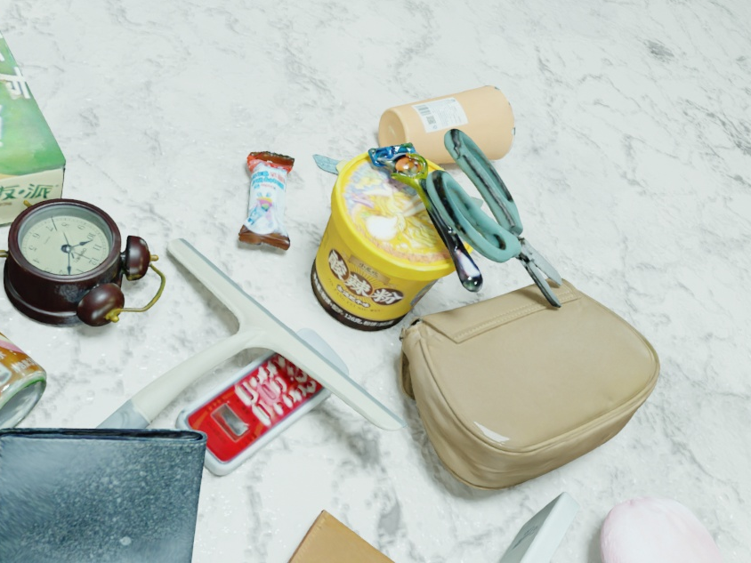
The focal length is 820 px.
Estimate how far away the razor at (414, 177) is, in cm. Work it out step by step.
Edges: (372, 147), (478, 290)
Real span parallel to the image plane ~ 13.4 cm
Apparent span = sqrt((478 - 372)**2 + (290 - 147)**2) = 178 px
Distance = focal length * real span / apparent span = 820 * 13.4 / 178 = 61.7 cm
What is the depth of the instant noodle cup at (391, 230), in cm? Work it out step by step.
Edges: (368, 152), (368, 330)
Real span parallel to the image plane ~ 14.6 cm
Apparent span = 330 - 152 = 178 px
Distance = focal length * real span / apparent span = 820 * 14.6 / 178 = 67.3 cm
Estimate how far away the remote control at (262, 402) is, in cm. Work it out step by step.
Edges: (204, 465), (341, 359)
Real span parallel to the image plane ~ 12.8 cm
Apparent span = sqrt((341 - 204)**2 + (465 - 359)**2) = 173 px
Distance = focal length * real span / apparent span = 820 * 12.8 / 173 = 60.7 cm
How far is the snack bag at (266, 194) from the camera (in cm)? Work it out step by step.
Edges: (273, 152), (263, 244)
Real span parallel to the image plane ~ 8.0 cm
Apparent span = sqrt((273 - 263)**2 + (244 - 152)**2) = 93 px
Distance = focal length * real span / apparent span = 820 * 8.0 / 93 = 70.5 cm
